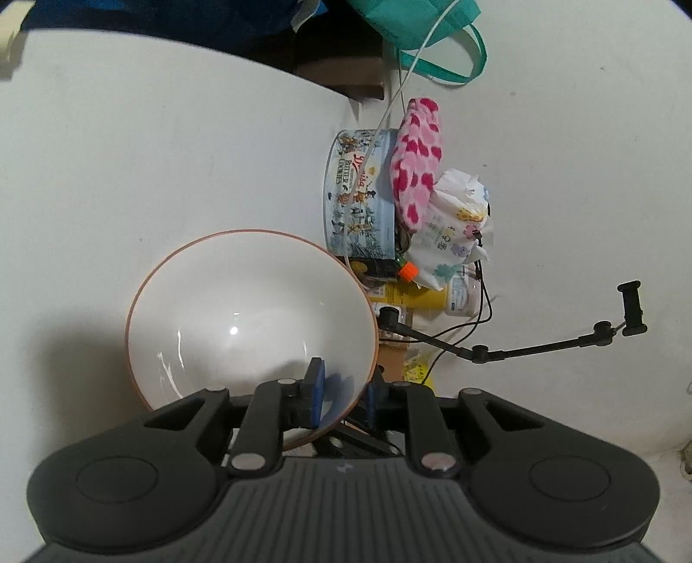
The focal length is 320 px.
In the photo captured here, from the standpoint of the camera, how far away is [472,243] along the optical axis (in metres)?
0.417

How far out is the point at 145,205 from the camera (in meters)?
0.136

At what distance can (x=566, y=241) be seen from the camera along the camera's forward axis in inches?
19.85

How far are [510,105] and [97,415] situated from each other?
65.8 centimetres

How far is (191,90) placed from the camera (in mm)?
148

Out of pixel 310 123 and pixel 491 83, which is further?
pixel 491 83

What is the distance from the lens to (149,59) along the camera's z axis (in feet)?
0.364

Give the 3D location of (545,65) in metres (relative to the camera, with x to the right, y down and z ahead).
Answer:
(0.365, -0.404, 0.392)

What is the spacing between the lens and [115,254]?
12.1 cm

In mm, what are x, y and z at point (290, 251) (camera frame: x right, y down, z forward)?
(-28, -20, 170)

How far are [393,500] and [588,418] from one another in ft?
2.911

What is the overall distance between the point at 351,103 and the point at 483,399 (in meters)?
0.491

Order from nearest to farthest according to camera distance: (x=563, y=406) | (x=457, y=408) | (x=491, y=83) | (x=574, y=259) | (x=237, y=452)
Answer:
(x=237, y=452) → (x=457, y=408) → (x=491, y=83) → (x=574, y=259) → (x=563, y=406)

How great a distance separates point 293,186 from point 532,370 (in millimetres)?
636

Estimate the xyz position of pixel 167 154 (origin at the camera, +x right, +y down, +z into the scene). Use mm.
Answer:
(-94, -71, 143)

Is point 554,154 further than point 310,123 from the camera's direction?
Yes

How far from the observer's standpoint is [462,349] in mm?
526

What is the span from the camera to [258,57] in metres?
0.382

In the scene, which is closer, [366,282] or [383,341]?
[366,282]

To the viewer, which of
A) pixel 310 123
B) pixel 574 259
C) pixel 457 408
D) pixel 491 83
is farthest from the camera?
pixel 574 259

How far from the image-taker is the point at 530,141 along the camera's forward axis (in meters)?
0.465

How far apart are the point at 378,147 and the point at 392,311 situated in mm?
235

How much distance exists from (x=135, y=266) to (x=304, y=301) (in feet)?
0.305
